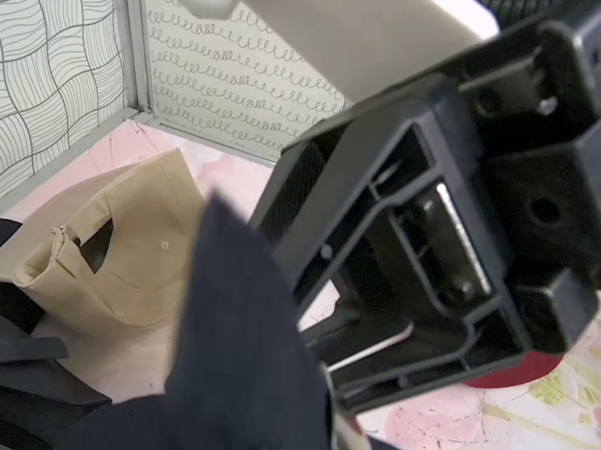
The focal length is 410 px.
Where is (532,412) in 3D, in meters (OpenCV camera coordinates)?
(0.216, 0.166, 0.389)

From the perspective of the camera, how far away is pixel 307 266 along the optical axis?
92mm

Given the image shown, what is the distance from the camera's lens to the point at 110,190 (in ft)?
1.24

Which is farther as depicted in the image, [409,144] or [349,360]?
[349,360]

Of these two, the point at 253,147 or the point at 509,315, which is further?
the point at 253,147

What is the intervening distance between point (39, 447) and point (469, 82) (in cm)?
33.9

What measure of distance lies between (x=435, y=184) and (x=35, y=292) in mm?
271

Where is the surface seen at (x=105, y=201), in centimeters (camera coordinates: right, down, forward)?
(-18.2, -2.0, 37.7)

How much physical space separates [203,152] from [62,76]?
0.668 feet

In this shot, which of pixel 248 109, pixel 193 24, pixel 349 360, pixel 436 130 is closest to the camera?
pixel 436 130

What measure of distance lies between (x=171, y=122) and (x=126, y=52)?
11.8 centimetres

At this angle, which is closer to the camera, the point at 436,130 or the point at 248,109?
the point at 436,130

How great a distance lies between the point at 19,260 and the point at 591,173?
0.37m

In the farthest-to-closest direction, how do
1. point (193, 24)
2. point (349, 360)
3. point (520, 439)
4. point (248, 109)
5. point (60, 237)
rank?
point (248, 109) > point (193, 24) > point (520, 439) > point (60, 237) > point (349, 360)

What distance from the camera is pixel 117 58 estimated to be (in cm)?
64.9

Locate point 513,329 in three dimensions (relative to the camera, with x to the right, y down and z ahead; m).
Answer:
(0.050, 0.024, 0.100)

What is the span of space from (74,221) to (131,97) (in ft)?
1.34

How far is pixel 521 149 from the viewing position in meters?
0.09

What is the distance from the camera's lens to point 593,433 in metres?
0.39

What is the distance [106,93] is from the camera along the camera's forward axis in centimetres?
64.4

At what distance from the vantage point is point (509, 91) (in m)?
0.09

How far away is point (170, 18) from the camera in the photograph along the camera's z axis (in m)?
0.63

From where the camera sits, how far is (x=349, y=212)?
0.09 m
